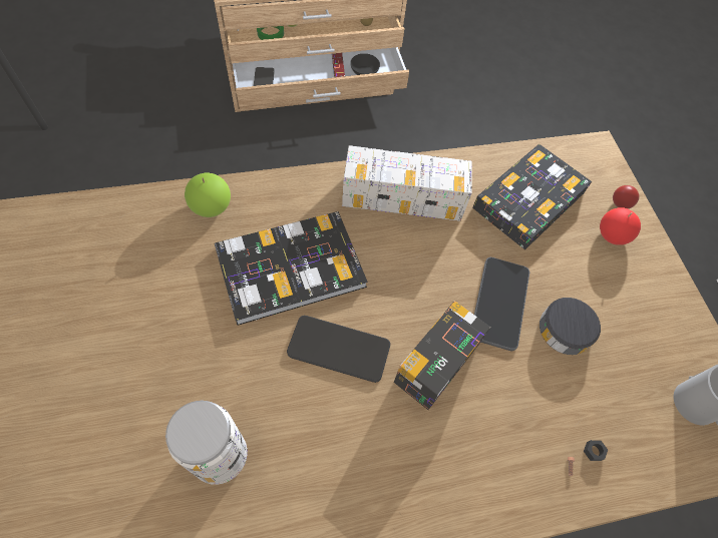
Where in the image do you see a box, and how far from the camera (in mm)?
[406,183], 863 mm

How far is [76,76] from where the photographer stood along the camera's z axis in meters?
2.305

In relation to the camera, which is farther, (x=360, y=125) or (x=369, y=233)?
(x=360, y=125)

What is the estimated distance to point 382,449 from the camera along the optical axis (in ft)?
2.400

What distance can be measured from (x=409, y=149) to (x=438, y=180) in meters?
1.392

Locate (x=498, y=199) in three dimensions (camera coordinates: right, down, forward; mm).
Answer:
(239, -118, 912)

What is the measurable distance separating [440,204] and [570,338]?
294mm

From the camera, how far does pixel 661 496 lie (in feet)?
2.367

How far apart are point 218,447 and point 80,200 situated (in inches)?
21.36

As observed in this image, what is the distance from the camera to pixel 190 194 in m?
0.855

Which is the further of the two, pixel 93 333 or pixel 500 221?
pixel 500 221

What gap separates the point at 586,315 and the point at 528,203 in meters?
0.214

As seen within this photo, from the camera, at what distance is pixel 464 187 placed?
86.6 cm

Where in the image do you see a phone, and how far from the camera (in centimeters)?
[502, 302], 84.6 centimeters

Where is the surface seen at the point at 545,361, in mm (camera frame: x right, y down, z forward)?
(283, 140, 810)

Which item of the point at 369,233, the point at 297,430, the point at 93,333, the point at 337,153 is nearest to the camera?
the point at 297,430

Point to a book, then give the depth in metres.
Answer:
(289, 266), 0.844 metres

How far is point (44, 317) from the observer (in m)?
0.798

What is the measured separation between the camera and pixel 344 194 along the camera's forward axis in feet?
2.955

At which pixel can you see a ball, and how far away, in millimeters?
(626, 196), 931 millimeters

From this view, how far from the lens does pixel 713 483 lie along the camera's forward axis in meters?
0.734
